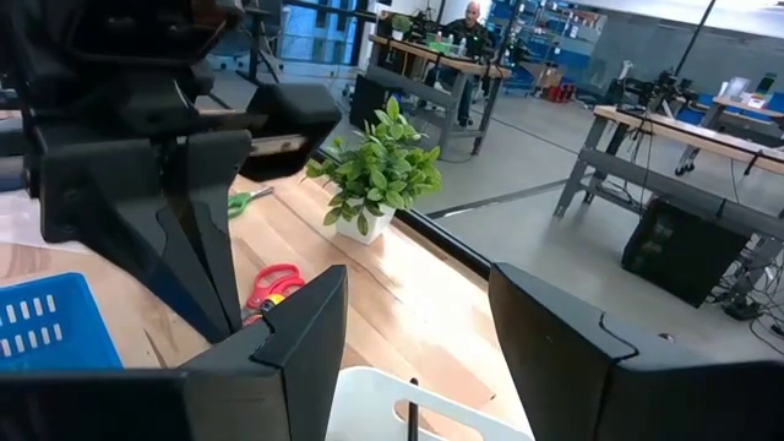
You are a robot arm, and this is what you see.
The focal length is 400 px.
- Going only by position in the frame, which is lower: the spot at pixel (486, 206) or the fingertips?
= the fingertips
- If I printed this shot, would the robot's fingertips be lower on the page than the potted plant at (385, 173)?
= yes
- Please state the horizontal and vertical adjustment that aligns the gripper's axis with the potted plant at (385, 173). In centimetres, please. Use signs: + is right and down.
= (-1.7, 5.9)
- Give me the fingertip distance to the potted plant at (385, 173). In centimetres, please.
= 36.0
